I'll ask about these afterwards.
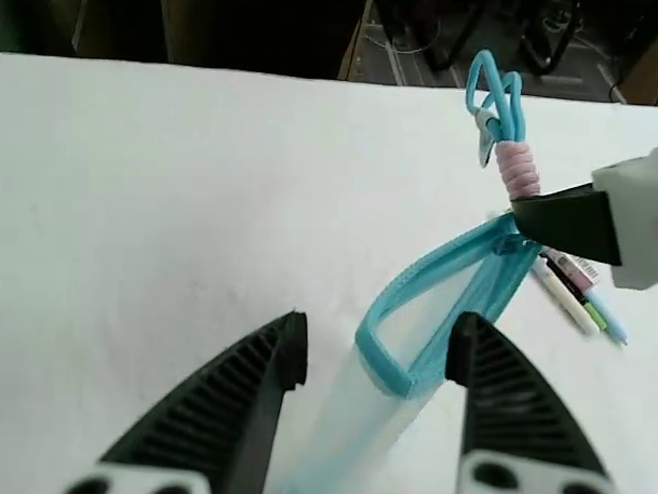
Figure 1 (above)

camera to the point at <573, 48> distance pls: The depth at the point at <573, 48> is 77.6 inches.
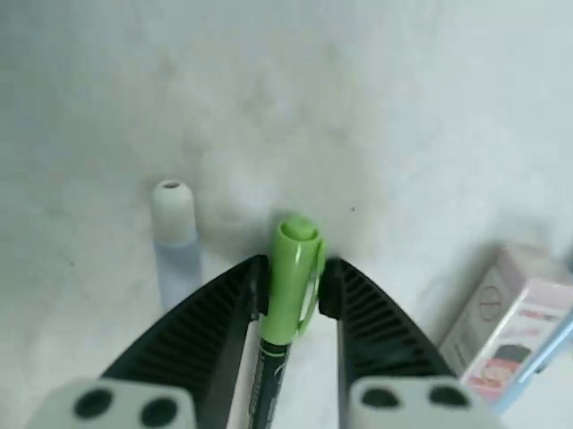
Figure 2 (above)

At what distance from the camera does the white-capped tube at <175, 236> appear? The distance between the lens and the white-capped tube at <175, 236> is 5.1 inches.
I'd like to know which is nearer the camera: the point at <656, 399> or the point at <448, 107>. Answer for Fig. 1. Of the point at <656, 399> and the point at <448, 107>, the camera is closer to the point at <656, 399>.
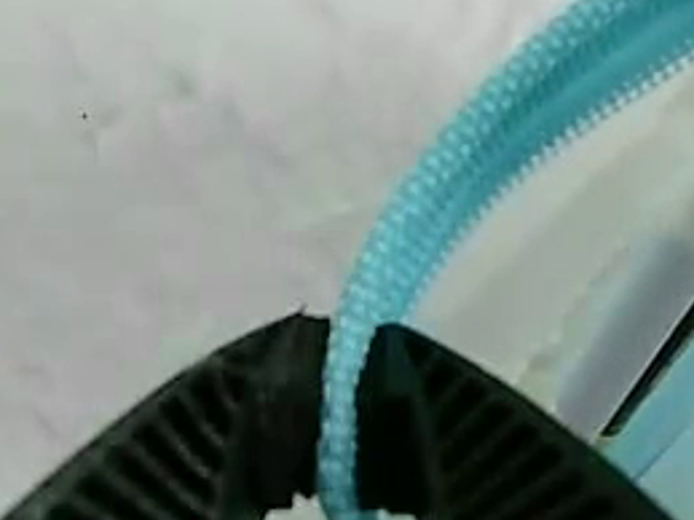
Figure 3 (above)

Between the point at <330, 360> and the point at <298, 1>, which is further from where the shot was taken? Of the point at <298, 1> and the point at <330, 360>, the more distant from the viewpoint is the point at <298, 1>.
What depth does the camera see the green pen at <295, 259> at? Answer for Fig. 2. The green pen at <295, 259> has a depth from the camera of 5.1 inches.
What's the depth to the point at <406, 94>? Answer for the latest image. The range from the camera to the point at <406, 94> is 12.3 inches.
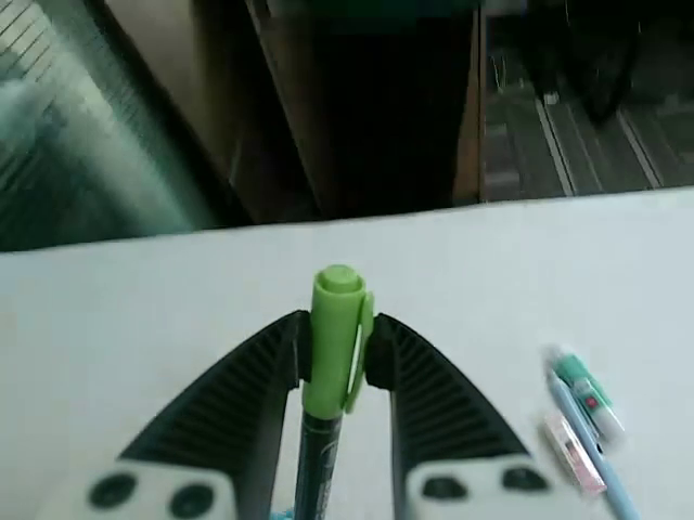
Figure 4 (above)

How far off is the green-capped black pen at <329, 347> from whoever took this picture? The green-capped black pen at <329, 347> is at a depth of 5.4 inches.
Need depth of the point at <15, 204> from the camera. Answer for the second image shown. In camera coordinates, the point at <15, 204> has a depth of 5.2 inches.
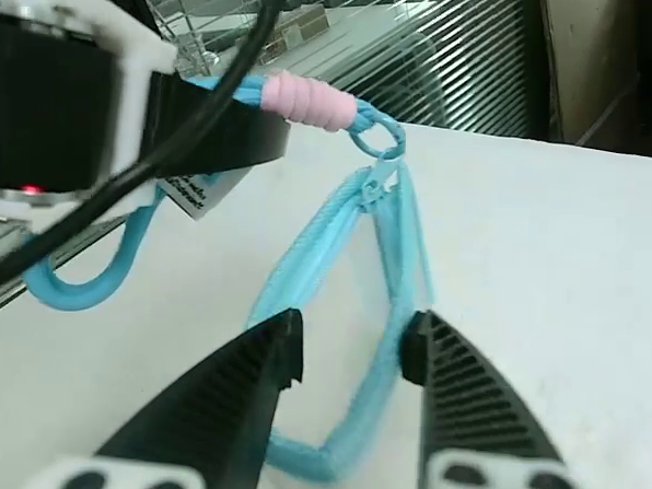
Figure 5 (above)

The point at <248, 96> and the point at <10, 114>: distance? The distance separating the point at <248, 96> and the point at <10, 114> is roughly 3.1 inches.
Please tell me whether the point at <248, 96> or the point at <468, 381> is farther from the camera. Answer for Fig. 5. Depth comparison of the point at <248, 96> and the point at <468, 381>: the farther is the point at <248, 96>.
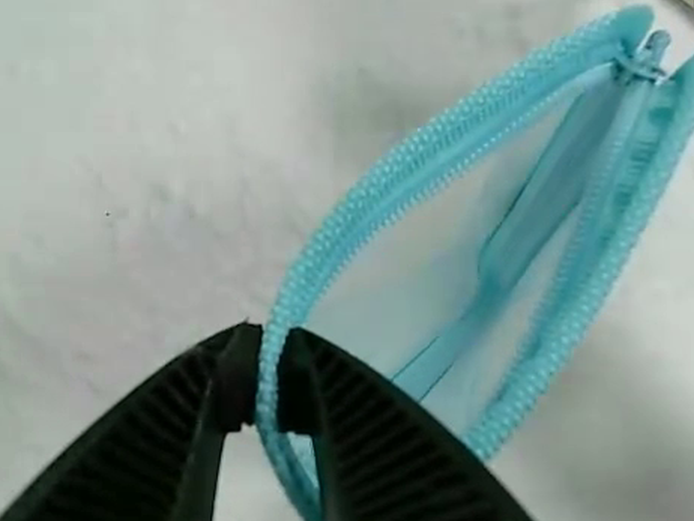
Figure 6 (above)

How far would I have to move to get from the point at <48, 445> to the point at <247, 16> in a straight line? The point at <48, 445> and the point at <247, 16> are 9.0 inches apart.
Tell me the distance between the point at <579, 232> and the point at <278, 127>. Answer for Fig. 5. Taking depth into account, the point at <579, 232> and the point at <278, 127> are 13.2 inches apart.
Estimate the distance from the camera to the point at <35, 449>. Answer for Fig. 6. Relative to the camera, the point at <35, 449> sits at a depth of 12.0 inches.
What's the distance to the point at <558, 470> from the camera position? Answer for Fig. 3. Measured from the camera, the point at <558, 470> is 4.2 inches away.
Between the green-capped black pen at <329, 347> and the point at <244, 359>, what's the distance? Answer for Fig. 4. From the green-capped black pen at <329, 347> to the point at <244, 359> it is 1.2 inches.
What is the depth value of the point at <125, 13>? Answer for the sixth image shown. The depth of the point at <125, 13> is 13.5 inches.
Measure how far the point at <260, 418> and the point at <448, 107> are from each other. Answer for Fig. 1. The direct distance between the point at <260, 418> and the point at <448, 107> works out to 19.6 inches.
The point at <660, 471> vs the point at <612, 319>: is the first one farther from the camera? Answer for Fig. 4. no
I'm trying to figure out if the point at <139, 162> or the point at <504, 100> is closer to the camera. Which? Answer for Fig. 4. For the point at <139, 162> versus the point at <504, 100>, closer to the camera is the point at <139, 162>.
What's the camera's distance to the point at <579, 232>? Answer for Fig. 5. The distance between the camera and the point at <579, 232> comes out to 16.3 inches.
